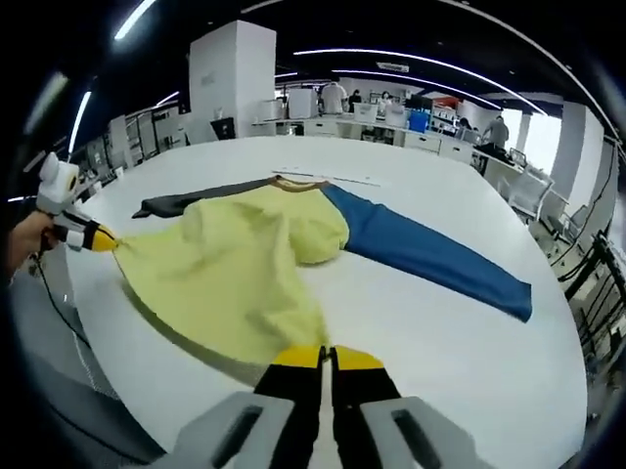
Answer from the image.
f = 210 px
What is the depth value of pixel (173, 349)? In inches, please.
6.1 in
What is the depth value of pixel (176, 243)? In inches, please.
10.5 in
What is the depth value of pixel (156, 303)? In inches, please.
7.0 in
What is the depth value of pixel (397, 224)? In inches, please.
13.0 in
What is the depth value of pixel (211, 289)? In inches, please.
7.8 in
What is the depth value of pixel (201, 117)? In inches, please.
86.7 in
